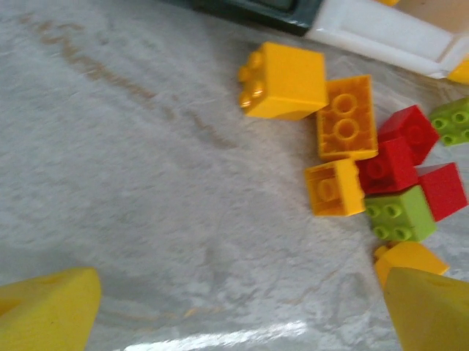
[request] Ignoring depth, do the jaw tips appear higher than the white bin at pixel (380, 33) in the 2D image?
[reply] No
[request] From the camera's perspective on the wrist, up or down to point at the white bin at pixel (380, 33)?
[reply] up
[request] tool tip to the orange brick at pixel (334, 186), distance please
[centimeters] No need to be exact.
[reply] 10
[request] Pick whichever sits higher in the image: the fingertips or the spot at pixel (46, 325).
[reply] The fingertips
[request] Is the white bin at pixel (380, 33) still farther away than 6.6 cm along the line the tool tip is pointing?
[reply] Yes
